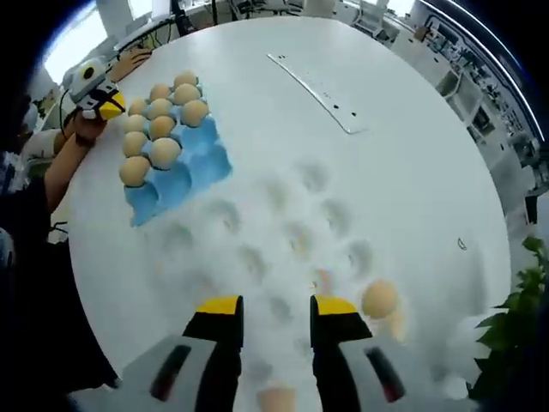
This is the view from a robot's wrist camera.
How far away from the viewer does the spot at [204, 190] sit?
7.1 in.
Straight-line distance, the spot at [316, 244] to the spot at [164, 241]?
6.3 in.
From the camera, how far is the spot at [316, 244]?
6.9 in.
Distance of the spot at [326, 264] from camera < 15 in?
Yes.
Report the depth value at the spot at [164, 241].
6.6 in.
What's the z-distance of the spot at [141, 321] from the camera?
6.4 in.
